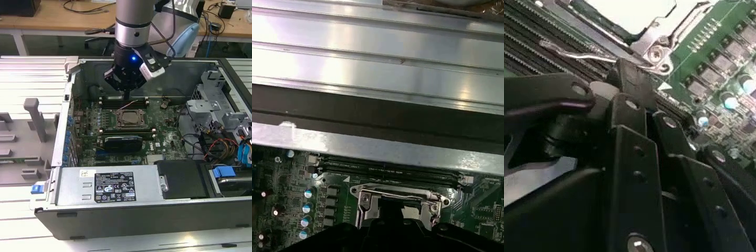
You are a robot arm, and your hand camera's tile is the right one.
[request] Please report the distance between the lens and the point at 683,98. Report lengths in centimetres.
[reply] The camera is 22.1 centimetres from the point at 683,98.
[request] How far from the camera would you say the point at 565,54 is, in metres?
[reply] It's about 0.196 metres away.
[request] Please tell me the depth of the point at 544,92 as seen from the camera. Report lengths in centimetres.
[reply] Looks like 10.0 centimetres.
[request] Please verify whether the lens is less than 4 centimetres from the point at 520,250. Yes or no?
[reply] no
